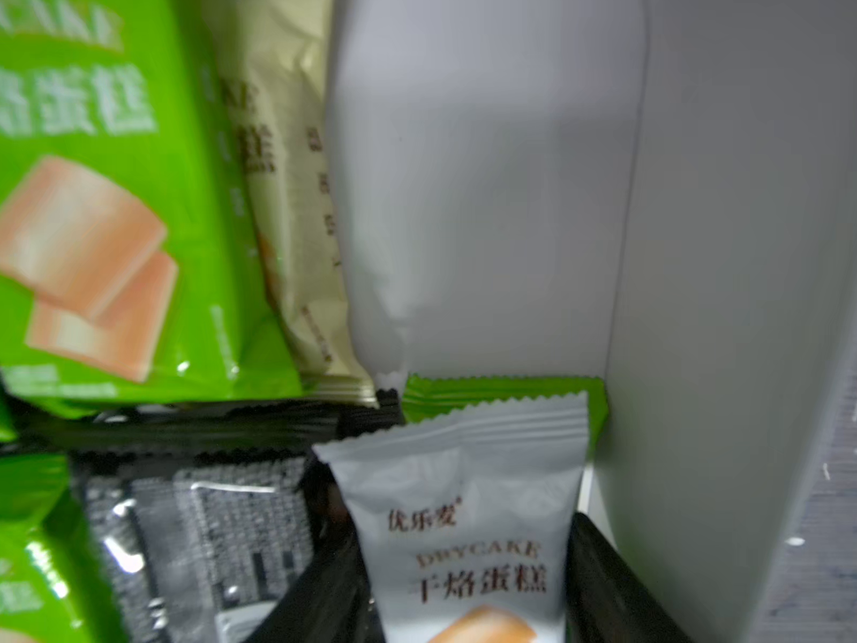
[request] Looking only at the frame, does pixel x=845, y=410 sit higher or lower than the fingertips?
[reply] Higher
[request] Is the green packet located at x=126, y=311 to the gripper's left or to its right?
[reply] Left
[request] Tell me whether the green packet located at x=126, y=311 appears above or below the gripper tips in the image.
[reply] Above
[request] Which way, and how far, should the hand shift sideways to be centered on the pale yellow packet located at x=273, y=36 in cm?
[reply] 3.9 cm left
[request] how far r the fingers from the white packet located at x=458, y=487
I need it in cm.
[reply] 3.4 cm
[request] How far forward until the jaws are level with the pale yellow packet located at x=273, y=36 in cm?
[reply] 1.9 cm
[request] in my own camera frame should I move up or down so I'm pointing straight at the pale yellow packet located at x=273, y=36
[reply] Up
